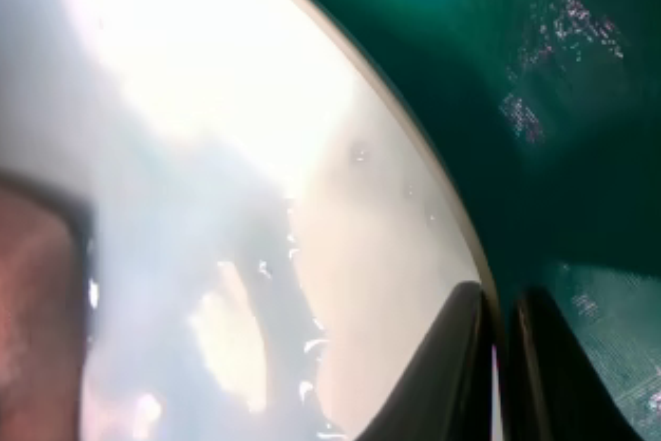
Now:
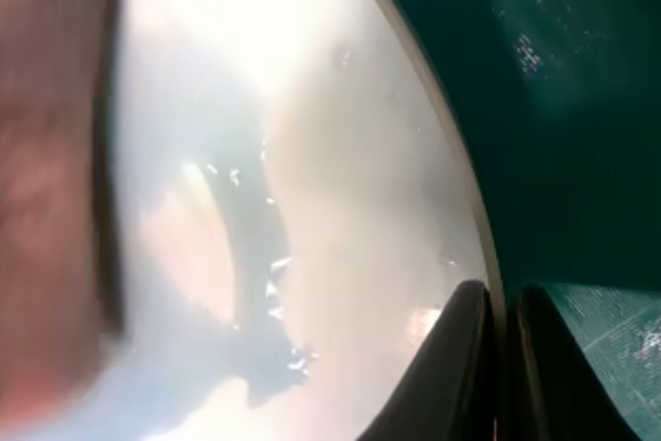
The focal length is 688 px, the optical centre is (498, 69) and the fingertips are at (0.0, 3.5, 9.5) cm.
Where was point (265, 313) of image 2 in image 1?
[295, 392]
